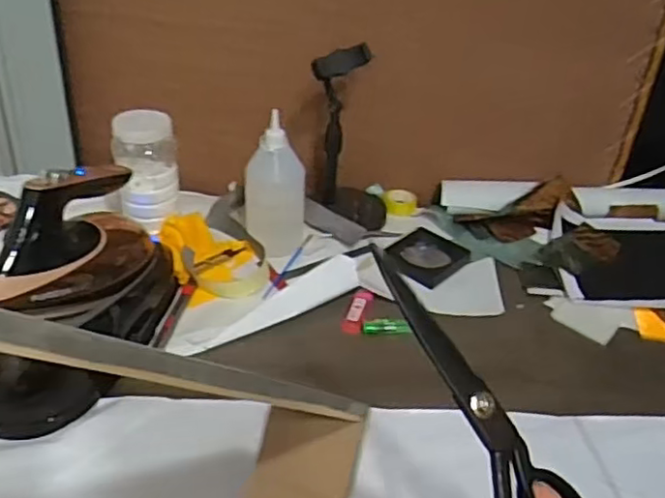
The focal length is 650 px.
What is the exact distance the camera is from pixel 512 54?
941mm

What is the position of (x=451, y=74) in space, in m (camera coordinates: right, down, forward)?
(0.178, -0.261, 0.976)

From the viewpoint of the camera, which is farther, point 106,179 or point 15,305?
point 106,179

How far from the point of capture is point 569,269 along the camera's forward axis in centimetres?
87.5

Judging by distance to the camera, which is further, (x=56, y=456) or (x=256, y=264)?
(x=256, y=264)

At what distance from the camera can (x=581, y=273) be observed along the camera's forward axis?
88.1 cm

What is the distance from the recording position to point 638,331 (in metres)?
0.80

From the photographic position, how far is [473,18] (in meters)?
0.94

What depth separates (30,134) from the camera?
94.3cm

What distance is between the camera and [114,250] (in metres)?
0.73

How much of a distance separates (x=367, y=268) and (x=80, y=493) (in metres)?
0.43

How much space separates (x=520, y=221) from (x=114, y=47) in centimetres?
64.6

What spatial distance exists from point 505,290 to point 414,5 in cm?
42.8

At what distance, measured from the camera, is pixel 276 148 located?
0.83m

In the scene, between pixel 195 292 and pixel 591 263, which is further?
pixel 591 263

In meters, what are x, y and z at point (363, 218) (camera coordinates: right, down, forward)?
(0.047, -0.046, 0.979)

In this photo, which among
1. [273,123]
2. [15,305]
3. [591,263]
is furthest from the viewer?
[591,263]

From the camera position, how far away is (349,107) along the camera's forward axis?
1.00m

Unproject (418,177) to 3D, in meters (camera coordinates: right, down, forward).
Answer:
(0.136, -0.113, 1.032)

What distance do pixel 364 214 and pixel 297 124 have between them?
6.58 inches

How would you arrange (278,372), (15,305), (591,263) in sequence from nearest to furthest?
(15,305) → (278,372) → (591,263)

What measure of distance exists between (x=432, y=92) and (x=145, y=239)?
481mm

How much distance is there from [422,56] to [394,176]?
7.30 inches
